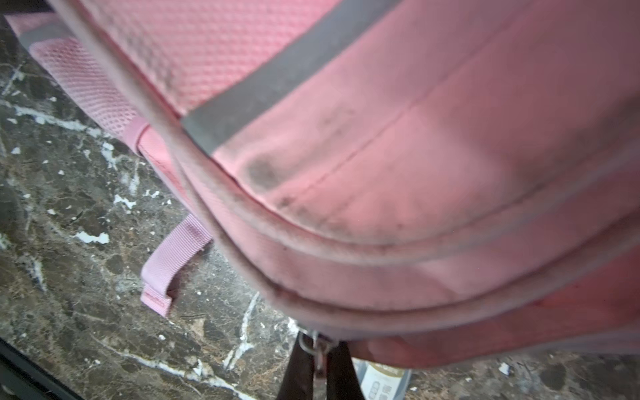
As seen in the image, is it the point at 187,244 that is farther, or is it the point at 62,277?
the point at 62,277

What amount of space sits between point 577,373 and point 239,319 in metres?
0.24

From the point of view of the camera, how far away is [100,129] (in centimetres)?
17.5

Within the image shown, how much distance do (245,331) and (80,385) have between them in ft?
0.58

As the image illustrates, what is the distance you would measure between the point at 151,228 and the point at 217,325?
89 millimetres

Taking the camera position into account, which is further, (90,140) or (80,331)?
(80,331)

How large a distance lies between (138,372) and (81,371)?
6.0 centimetres

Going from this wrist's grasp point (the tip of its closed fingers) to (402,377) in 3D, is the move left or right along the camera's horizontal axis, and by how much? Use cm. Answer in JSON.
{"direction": "right", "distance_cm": 6.2}

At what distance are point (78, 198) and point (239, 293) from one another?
0.15 meters

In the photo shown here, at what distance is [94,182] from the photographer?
0.594 ft

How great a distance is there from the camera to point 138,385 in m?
0.20

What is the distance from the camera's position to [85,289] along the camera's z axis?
19.4 centimetres

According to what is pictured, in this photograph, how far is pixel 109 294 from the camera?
0.626 ft

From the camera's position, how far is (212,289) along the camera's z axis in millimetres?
177

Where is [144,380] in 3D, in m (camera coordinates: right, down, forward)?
(-0.152, 0.142, 0.195)

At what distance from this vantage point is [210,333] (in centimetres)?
18.1

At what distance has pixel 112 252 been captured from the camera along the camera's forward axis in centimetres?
18.6

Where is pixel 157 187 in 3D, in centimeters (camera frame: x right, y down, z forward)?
(-12.5, -1.4, 17.4)

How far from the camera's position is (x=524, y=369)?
5.97 inches

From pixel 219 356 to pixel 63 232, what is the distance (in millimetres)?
167

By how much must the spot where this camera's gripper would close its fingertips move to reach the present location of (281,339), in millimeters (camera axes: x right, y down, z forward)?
(-27, 45, 79)

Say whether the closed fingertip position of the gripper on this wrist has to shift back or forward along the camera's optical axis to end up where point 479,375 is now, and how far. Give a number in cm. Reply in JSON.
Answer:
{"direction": "forward", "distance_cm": 6.2}

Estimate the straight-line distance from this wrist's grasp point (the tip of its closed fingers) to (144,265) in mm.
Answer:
167

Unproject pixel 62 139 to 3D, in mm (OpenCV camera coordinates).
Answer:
(-206, -52, 181)
